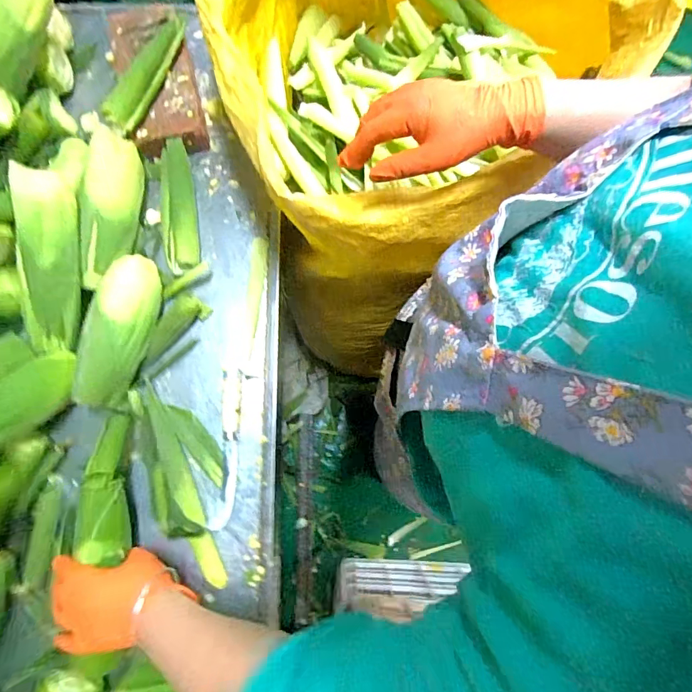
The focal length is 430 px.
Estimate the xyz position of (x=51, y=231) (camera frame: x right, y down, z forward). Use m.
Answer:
(-0.377, -0.147, 0.546)

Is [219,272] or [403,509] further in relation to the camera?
[403,509]

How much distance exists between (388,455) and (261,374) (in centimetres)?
87.4

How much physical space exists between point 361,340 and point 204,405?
785mm

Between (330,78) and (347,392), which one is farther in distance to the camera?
(347,392)

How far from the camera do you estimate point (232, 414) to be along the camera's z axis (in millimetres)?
555

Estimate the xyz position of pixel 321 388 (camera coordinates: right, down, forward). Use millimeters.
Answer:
(-74, 128, 1271)

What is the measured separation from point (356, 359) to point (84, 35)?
3.131 feet

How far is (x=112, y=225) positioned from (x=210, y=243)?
13.1 centimetres

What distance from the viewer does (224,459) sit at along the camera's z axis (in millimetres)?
558

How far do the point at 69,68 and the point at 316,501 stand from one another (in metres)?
1.140

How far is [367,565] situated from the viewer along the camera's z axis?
1.210 meters

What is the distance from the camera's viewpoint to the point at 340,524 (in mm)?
1282

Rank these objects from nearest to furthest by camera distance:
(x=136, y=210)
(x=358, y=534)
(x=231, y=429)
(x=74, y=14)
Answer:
(x=231, y=429)
(x=136, y=210)
(x=74, y=14)
(x=358, y=534)

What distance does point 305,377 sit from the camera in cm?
123.5

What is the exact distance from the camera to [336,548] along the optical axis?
49.24 inches

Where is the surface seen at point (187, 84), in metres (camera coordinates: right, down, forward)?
(-0.237, -0.390, 0.636)

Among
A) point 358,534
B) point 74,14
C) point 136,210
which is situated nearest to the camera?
point 136,210

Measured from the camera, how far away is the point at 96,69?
2.314 ft

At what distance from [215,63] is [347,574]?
1.157 meters

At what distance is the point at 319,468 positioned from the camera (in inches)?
51.38

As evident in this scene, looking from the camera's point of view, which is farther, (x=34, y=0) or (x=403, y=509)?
(x=403, y=509)

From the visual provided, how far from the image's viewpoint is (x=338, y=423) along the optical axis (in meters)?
1.359
